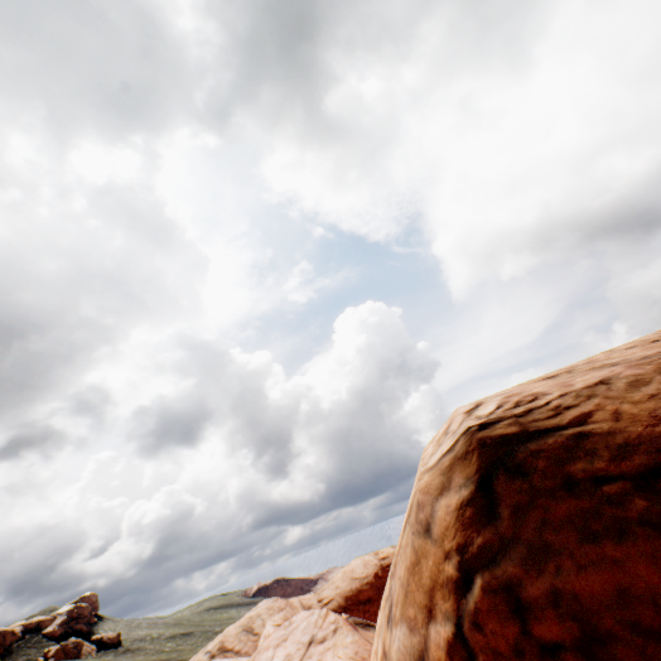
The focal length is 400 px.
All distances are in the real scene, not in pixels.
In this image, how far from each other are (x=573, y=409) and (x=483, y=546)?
180cm

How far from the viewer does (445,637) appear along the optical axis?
3541mm

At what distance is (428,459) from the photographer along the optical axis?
4952 mm

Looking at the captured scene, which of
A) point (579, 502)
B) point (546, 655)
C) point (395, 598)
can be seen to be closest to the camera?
point (546, 655)

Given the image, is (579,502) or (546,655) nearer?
(546,655)

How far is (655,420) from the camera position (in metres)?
3.57

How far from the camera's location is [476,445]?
3965mm

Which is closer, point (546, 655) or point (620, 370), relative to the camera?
point (546, 655)

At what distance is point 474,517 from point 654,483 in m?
1.46

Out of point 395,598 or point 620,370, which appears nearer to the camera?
point 395,598

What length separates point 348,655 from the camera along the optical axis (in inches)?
578

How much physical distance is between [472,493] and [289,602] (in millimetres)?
32270

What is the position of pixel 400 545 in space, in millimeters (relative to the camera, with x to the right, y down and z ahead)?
(886, 2680, 4972)

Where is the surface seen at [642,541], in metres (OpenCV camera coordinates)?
(2.32, 1.58, 2.85)

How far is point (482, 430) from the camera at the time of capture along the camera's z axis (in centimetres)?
414

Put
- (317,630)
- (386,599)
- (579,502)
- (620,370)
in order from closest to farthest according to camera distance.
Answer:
(579,502), (620,370), (386,599), (317,630)

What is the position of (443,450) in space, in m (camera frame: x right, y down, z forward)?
(1.33, 1.42, 4.63)

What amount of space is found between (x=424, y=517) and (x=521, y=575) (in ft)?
3.80

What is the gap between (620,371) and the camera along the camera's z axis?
496cm

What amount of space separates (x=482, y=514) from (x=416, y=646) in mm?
1540

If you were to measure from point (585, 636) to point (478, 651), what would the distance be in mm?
874

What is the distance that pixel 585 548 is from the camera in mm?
3016

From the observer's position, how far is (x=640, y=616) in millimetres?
2642
